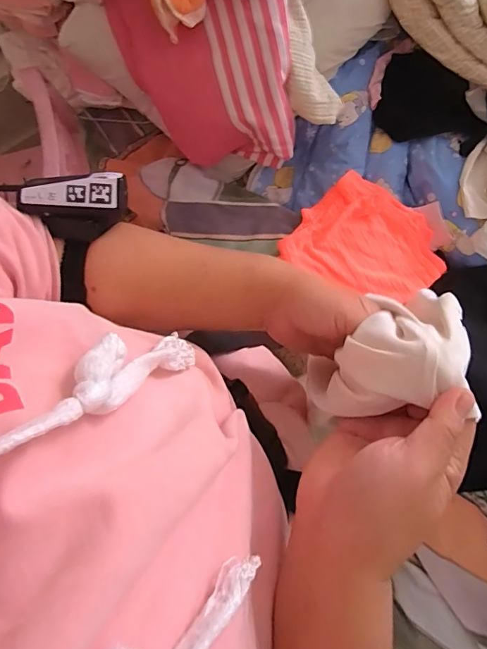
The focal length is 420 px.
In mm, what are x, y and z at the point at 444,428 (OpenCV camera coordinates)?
(112, 52, 234)

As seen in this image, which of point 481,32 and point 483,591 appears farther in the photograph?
point 483,591

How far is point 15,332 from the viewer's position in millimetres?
204

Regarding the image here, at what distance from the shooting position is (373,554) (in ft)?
0.76

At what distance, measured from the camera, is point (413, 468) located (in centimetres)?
23.0

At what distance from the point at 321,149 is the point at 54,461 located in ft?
2.48

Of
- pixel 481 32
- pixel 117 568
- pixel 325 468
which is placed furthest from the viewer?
pixel 481 32

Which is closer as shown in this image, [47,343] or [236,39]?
[47,343]

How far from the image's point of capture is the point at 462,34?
0.60m

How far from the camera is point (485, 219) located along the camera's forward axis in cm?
68.0

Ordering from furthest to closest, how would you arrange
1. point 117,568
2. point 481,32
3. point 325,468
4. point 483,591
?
point 483,591
point 481,32
point 325,468
point 117,568

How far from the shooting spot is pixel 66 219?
313mm

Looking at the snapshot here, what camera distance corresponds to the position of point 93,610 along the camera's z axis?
0.16 meters

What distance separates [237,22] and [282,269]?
1.618 feet

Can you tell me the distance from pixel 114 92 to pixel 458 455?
839mm

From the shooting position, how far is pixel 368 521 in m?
0.23

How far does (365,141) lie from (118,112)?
55.0 centimetres

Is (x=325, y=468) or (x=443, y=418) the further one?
(x=325, y=468)

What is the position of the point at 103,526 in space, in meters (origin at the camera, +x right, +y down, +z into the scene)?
(-0.046, 0.066, 0.177)

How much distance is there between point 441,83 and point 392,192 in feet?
0.80

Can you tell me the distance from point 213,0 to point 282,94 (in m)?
0.17

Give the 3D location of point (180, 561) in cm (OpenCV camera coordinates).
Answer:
(-2.5, 10.1, 22.7)

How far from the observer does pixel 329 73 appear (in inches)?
27.79
